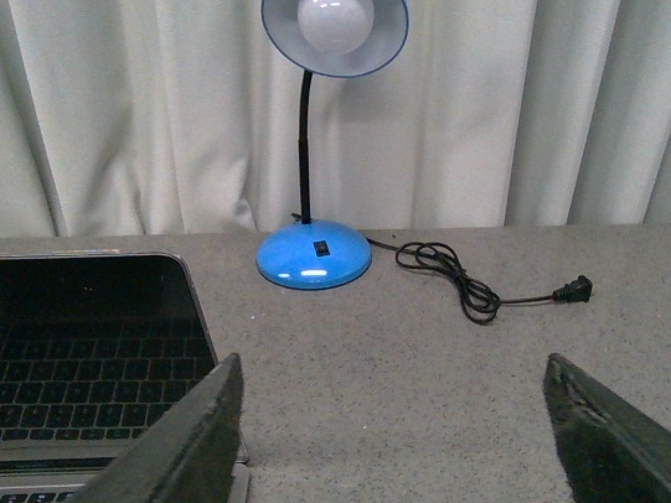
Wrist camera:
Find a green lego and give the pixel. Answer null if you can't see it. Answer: null
Between the point at column 510, row 449 and the point at column 519, row 378, what's closest to the camera? Answer: The point at column 510, row 449.
Is a blue desk lamp in the frame? Answer: Yes.
How far is the point at column 256, row 200 to the point at column 447, row 155? Answer: About 273 mm.
